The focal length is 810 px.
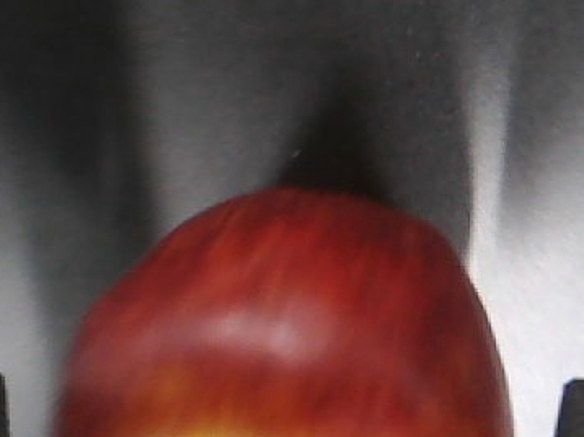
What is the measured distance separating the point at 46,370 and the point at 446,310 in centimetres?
12.1

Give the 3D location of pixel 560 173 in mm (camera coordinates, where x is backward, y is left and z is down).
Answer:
(-161, -53, -9)

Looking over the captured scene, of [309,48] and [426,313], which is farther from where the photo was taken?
[309,48]

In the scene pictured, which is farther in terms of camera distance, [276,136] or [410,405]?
[276,136]

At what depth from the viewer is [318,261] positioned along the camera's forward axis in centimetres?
11.0

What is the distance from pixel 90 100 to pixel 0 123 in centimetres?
2.1

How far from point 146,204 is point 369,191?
1.96 inches

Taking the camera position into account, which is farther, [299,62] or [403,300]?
[299,62]

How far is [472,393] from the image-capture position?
107 mm

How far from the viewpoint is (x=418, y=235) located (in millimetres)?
125

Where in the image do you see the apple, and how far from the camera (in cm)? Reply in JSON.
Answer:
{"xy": [286, 424], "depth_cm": 9.9}

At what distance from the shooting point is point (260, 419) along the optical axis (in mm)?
99

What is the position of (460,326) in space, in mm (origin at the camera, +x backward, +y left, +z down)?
(-113, -24, 15)

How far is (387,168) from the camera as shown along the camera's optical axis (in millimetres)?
166

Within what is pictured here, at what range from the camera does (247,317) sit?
10.5 cm

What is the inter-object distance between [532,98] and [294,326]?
0.080 meters

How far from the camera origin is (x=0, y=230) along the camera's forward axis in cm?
18.7

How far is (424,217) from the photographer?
16.7 cm
